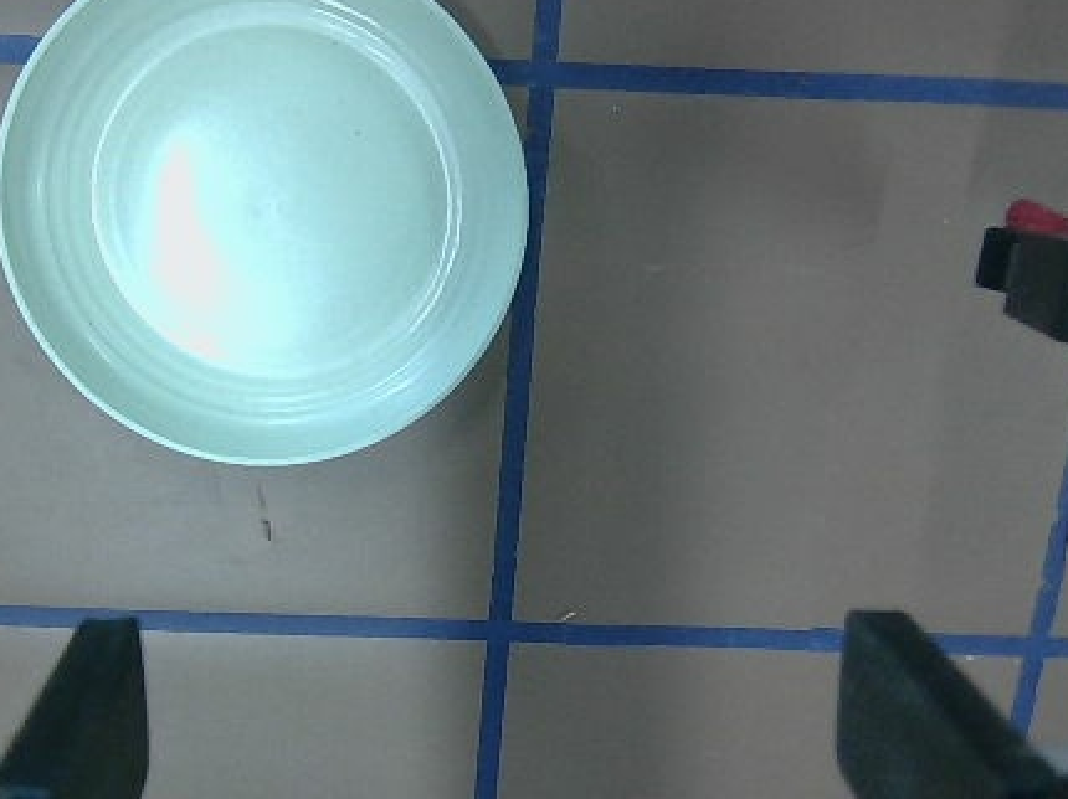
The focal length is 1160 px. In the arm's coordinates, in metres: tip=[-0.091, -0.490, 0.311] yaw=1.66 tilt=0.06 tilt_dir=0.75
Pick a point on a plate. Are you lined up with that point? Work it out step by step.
Plate: at (264, 165)
Where the gripper would land: (427, 266)
Error right in the image: about -0.062 m
Error up in the image: about 0.040 m
Image right, in the arm's axes = (cos(yaw), sin(yaw)) = (cos(1.66), sin(1.66)) = (-0.089, 0.996)
Image up, in the arm's axes = (-sin(yaw), cos(yaw)) = (-0.996, -0.089)
Move = error right * image right + error up * image up = -0.062 * (-0.089, 0.996) + 0.040 * (-0.996, -0.089) = (-0.034, -0.065) m
Target = tip + move = (-0.091, -0.490) + (-0.034, -0.065) = (-0.125, -0.555) m
Distance to move = sqrt((-0.034)^2 + (-0.065)^2) = 0.073 m
Lined up (within 0.02 m)? 0.073 >= 0.02, so no
